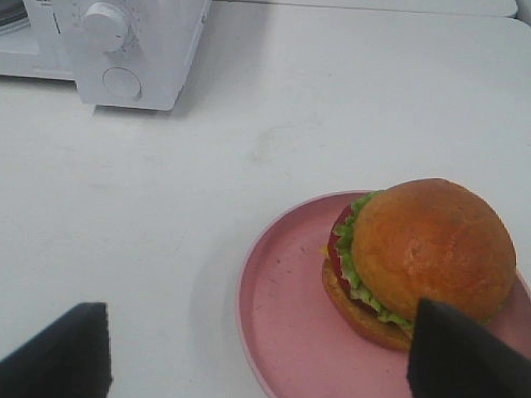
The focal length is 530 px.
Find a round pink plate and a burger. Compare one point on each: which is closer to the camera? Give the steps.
Round pink plate: pixel (285, 330), depth: about 37.9 cm
Burger: pixel (420, 255), depth: about 31.6 cm
Compare the depths: 31.6 < 37.9
Closer: burger
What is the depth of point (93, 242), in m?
0.437
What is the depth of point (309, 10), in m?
0.683
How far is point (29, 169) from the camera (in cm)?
49.2
